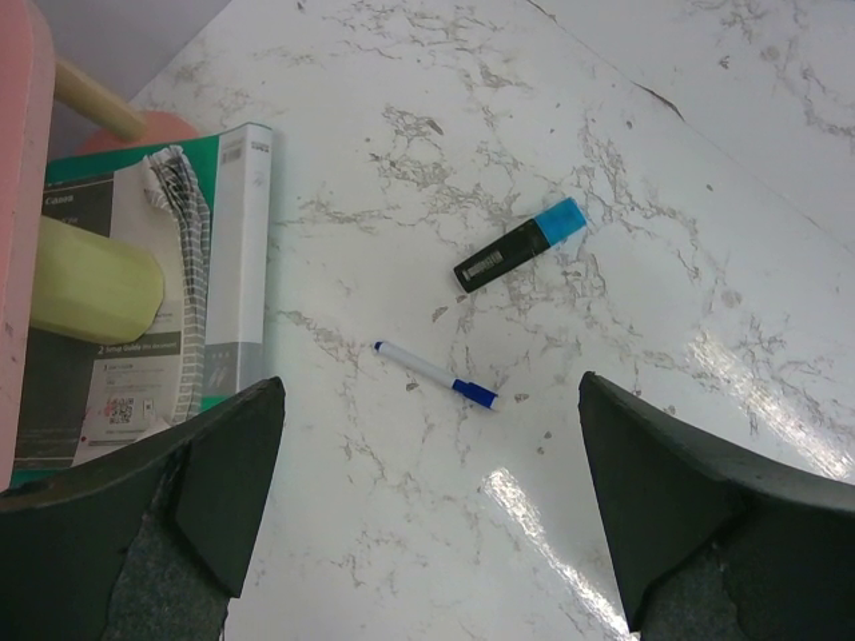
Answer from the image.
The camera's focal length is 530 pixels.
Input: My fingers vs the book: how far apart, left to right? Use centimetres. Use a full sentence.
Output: The lateral offset of the book from the gripper fingertips is 27.3 centimeters left.
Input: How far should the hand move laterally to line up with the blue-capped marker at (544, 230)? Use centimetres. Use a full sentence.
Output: For the fingers to line up with the blue-capped marker at (544, 230), the hand should shift 8.4 centimeters right.
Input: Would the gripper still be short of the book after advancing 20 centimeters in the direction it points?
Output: no
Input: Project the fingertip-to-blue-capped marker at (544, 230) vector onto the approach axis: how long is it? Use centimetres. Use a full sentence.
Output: The forward distance from the fingertips along the approach axis to the blue-capped marker at (544, 230) is 22.4 centimeters.
